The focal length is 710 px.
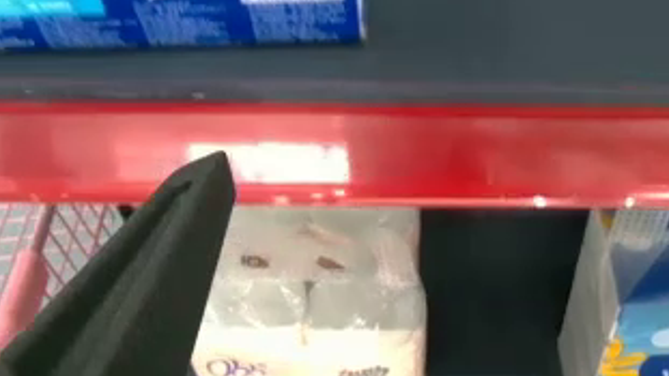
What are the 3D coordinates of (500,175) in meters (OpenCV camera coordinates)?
(0.062, -0.005, 0.257)

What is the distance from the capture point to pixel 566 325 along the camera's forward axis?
22.17 inches

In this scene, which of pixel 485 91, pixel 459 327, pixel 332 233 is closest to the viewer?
pixel 485 91

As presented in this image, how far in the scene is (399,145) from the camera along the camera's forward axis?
258 millimetres

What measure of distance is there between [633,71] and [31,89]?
220mm

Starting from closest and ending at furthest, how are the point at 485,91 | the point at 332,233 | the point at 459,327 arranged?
the point at 485,91, the point at 332,233, the point at 459,327

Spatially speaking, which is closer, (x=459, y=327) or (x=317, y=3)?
(x=317, y=3)

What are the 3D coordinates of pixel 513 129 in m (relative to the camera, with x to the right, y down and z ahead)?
(0.065, -0.021, 0.251)

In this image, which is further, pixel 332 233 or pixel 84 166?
pixel 332 233

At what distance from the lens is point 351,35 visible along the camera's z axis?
26.9 centimetres

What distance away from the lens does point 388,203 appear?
267 millimetres

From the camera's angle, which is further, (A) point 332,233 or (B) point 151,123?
(A) point 332,233

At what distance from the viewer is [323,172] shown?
0.265m

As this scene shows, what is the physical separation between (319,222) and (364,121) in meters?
0.188

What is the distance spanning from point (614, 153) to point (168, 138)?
0.163m

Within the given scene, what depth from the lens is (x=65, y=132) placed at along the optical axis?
274mm

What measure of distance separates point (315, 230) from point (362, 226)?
0.029 meters

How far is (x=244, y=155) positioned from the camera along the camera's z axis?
267 mm

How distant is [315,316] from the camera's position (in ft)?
1.436

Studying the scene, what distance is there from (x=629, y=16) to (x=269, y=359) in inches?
11.69

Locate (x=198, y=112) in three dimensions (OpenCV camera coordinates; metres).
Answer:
(-0.047, -0.027, 0.264)

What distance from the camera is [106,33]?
0.901 ft
